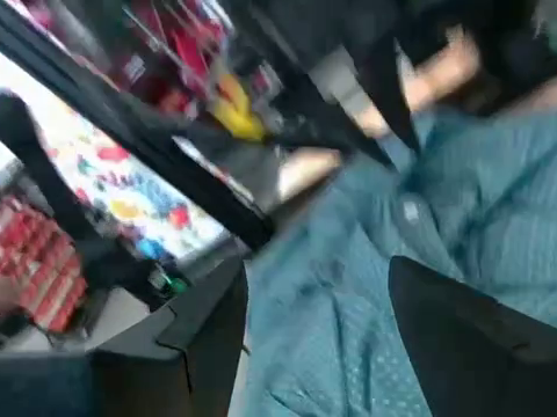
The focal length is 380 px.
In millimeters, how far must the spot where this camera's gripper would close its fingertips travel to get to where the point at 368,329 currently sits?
195

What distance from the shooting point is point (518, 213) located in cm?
27.2

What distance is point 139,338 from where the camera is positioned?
0.060 metres

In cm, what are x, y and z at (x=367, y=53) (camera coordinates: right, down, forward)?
(5.3, -9.2, 22.1)

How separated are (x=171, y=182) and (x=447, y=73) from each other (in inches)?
14.04

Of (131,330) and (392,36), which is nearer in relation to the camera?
(131,330)

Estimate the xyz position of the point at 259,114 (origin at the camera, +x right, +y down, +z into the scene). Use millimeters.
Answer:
(-12, -59, 234)

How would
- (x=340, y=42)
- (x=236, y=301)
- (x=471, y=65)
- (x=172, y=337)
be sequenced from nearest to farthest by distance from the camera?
(x=172, y=337) → (x=236, y=301) → (x=340, y=42) → (x=471, y=65)

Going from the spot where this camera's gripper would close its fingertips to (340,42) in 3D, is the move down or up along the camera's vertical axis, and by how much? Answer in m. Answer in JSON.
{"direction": "up", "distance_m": 0.115}

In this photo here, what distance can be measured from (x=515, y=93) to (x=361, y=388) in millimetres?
316

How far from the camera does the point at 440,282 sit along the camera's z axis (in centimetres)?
8.5

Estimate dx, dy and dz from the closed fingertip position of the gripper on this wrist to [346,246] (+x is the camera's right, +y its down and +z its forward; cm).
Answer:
(4.9, 1.5, 22.9)

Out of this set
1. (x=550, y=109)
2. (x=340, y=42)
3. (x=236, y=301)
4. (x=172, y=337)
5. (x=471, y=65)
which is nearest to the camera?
(x=172, y=337)

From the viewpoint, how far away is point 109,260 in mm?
588

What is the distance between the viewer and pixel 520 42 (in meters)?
0.354

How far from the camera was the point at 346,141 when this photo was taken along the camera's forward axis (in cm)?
24.4

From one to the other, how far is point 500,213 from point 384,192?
96mm

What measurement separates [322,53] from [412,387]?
217mm

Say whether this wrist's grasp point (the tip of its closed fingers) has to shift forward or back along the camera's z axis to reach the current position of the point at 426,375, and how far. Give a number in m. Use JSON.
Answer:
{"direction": "back", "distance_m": 0.025}

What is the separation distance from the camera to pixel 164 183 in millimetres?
459

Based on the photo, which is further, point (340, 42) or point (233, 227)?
point (233, 227)

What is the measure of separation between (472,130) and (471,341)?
0.317m

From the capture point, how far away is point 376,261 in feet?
0.960

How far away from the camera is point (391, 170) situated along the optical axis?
354 millimetres

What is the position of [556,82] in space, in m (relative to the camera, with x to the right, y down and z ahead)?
(0.261, -0.118, 0.345)

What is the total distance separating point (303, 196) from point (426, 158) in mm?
209
